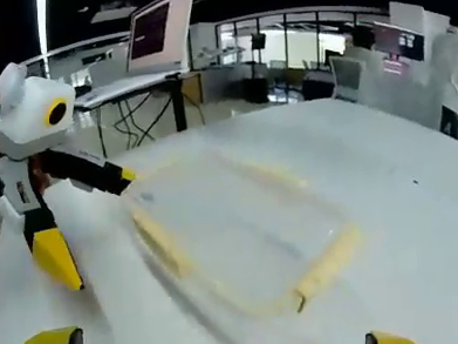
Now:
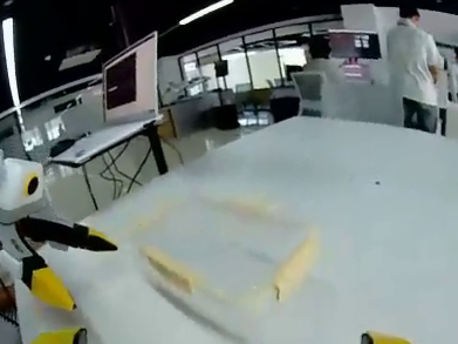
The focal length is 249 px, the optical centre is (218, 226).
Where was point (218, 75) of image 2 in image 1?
[254, 48]
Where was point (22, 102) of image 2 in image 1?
[50, 51]
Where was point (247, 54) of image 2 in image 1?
[287, 32]
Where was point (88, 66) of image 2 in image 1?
[122, 22]
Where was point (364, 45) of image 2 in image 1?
[409, 44]
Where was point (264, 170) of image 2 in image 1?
[292, 144]
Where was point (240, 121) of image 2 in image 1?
[270, 97]
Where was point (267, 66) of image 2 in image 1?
[305, 48]
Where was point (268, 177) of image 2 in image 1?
[297, 152]
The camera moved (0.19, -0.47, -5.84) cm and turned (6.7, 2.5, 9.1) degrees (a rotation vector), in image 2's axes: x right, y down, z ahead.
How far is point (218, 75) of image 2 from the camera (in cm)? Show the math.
Match in image 1: (254, 48)
Lens distortion: too large to triangulate
Depth by eye: about 434.1 cm
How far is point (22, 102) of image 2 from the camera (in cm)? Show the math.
Match in image 1: (50, 51)
Lens distortion: too large to triangulate
Depth by eye: about 361.1 cm
